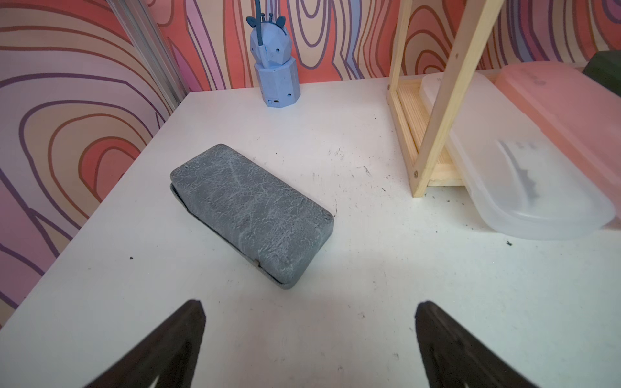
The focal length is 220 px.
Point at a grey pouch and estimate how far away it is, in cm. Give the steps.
Position in the image: (272, 224)
Edge pixels: (224, 239), (275, 176)
Size in the image = √((275 - 224)² + (239 - 176)²) = 81 px
Actual size ≈ 6.9 cm
Distance = focal length · actual size / size in the image = 220 · 6.9 / 81 = 18.7 cm
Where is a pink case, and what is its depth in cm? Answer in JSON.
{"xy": [546, 94], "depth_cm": 22.4}
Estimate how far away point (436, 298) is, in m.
0.16
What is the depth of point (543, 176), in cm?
16.6
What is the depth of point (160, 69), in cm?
39.0
